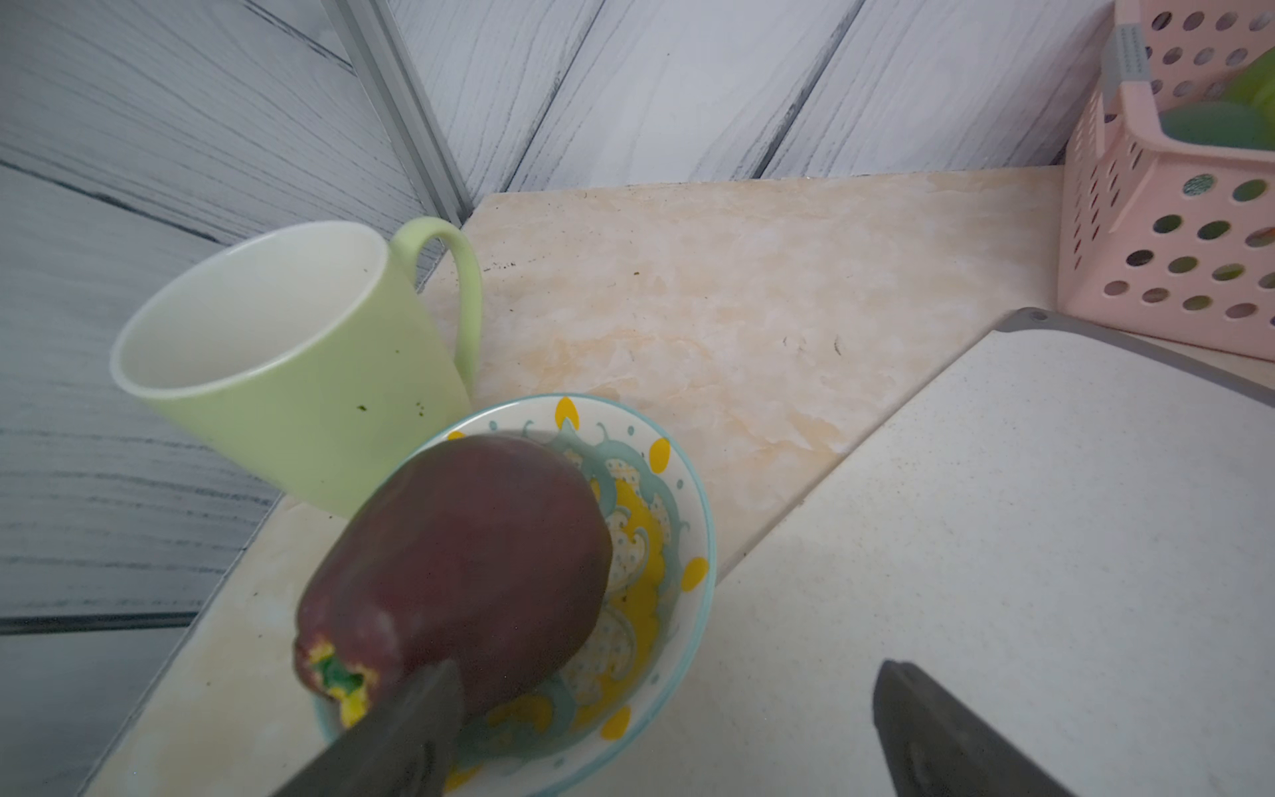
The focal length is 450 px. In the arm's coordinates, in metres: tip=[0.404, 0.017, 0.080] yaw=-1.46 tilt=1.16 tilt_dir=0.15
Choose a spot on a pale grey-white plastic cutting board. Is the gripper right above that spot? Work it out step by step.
Pale grey-white plastic cutting board: at (1033, 543)
Where the gripper would land: (653, 682)
Gap right in the image ≈ 0.136 m
Gap up in the image ≈ 0.046 m
Image right, in the arm's axes = (cos(yaw), sin(yaw)) = (cos(-1.46), sin(-1.46)) = (0.111, -0.994)
Image up, in the arm's axes = (-sin(yaw), cos(yaw)) = (0.994, 0.111)
Move = gap right × image right + gap up × image up = 0.136 × (0.111, -0.994) + 0.046 × (0.994, 0.111) = (0.061, -0.130) m
New position = tip + move = (0.404, 0.017) + (0.061, -0.130) = (0.465, -0.113) m
Distance to move = √(0.061² + (-0.130)²) = 0.144 m
Lined up (within 0.02 m)? 0.144 ≥ 0.02, so no
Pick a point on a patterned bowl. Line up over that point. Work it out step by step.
Patterned bowl: at (560, 728)
Where the gripper would land: (653, 682)
Gap right in the image ≈ -0.029 m
Gap up in the image ≈ -0.006 m
Image right, in the arm's axes = (cos(yaw), sin(yaw)) = (cos(-1.46), sin(-1.46)) = (0.111, -0.994)
Image up, in the arm's axes = (-sin(yaw), cos(yaw)) = (0.994, 0.111)
Move = gap right × image right + gap up × image up = -0.029 × (0.111, -0.994) + (-0.006) × (0.994, 0.111) = (-0.009, 0.028) m
New position = tip + move = (0.404, 0.017) + (-0.009, 0.028) = (0.395, 0.045) m
Distance to move = √((-0.009)² + 0.028²) = 0.029 m
Lined up before moving (within 0.02 m)? 0.029 ≥ 0.02, so no
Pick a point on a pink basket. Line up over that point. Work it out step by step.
Pink basket: at (1166, 253)
Where the gripper would land: (653, 682)
Gap right in the image ≈ 0.226 m
Gap up in the image ≈ 0.150 m
Image right, in the arm's axes = (cos(yaw), sin(yaw)) = (cos(-1.46), sin(-1.46)) = (0.111, -0.994)
Image up, in the arm's axes = (-sin(yaw), cos(yaw)) = (0.994, 0.111)
Move = gap right × image right + gap up × image up = 0.226 × (0.111, -0.994) + 0.150 × (0.994, 0.111) = (0.174, -0.208) m
New position = tip + move = (0.404, 0.017) + (0.174, -0.208) = (0.578, -0.191) m
Distance to move = √(0.174² + (-0.208)²) = 0.271 m
Lined up before moving (within 0.02 m)? 0.271 ≥ 0.02, so no
